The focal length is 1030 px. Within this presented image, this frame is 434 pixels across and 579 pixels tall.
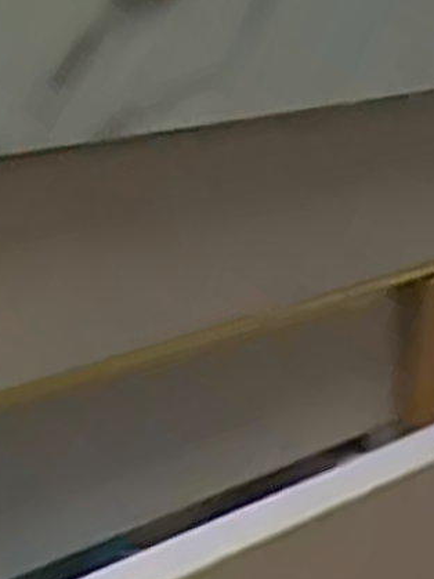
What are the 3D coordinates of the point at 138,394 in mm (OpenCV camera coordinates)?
(-29, 39, 386)

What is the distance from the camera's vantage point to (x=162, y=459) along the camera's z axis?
1.327ft

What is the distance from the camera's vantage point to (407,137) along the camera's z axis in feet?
1.455

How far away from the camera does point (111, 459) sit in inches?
15.35

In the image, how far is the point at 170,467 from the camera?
40.6 centimetres

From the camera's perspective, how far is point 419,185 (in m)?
0.500

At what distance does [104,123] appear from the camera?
0.319 m

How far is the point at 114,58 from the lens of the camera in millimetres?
310

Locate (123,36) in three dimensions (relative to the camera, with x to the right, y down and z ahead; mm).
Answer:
(-29, -78, 312)

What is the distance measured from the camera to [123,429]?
1.280ft

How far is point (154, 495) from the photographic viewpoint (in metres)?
0.407

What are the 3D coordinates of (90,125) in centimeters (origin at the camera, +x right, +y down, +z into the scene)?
(-4.0, -5.1, 31.8)
